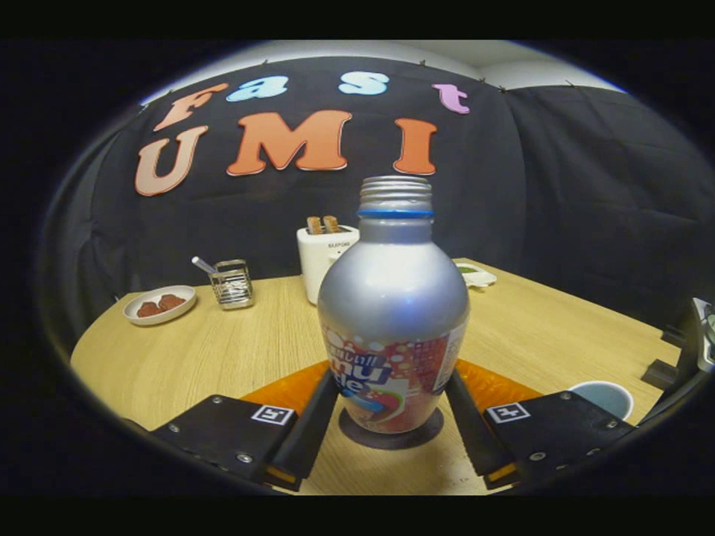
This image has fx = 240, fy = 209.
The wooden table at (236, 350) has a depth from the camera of 0.282m.
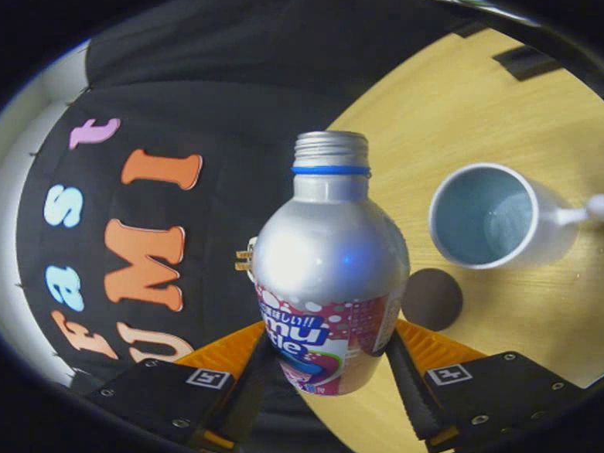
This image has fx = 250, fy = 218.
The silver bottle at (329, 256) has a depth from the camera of 0.082m.
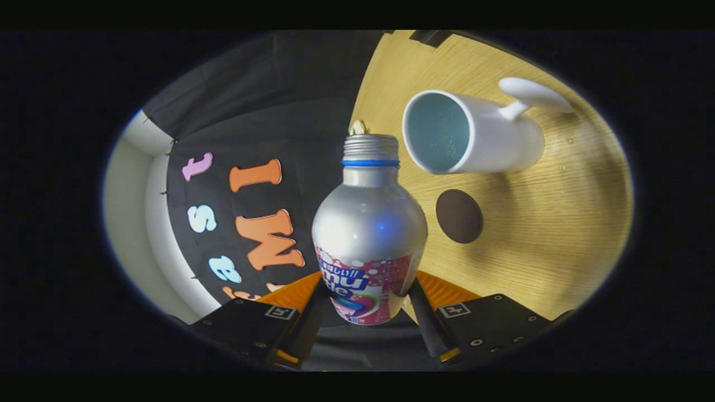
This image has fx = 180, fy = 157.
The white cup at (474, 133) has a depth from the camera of 0.066m.
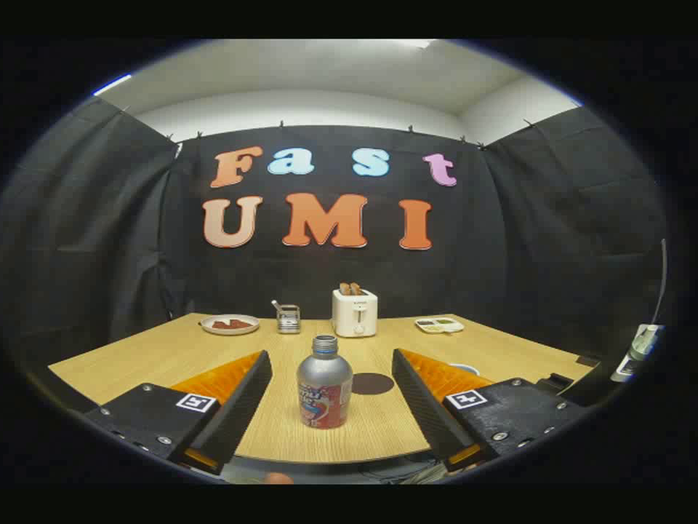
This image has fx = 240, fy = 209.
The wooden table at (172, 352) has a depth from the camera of 0.444m.
